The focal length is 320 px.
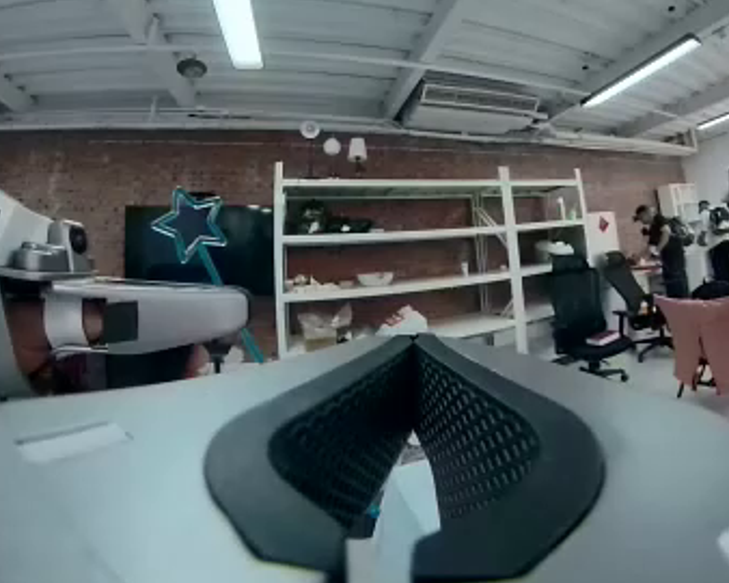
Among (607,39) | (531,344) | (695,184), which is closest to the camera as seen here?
(607,39)

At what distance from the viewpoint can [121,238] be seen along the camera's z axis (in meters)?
2.734

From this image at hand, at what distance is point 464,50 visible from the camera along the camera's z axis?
202.0cm

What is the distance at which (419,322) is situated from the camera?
8.512 feet

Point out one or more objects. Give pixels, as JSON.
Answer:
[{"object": "star", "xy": [190, 225]}]

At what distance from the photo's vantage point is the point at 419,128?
9.732ft

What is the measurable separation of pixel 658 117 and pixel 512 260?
3.310 m

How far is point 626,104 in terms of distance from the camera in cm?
276.0

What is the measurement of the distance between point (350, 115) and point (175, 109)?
176.7 cm

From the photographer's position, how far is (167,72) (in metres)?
2.035

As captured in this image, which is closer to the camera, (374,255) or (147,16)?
(147,16)

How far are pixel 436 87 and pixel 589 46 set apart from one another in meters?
1.406

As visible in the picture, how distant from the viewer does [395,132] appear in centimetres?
295.9

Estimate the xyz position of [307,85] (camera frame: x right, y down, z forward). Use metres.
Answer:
(-0.602, -1.865, 2.630)

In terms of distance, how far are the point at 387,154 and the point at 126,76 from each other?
2.635 meters

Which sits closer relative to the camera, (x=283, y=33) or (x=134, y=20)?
(x=134, y=20)

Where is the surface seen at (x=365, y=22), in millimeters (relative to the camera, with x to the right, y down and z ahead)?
(-56, -1783, 1711)

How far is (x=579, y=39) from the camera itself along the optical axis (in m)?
1.691
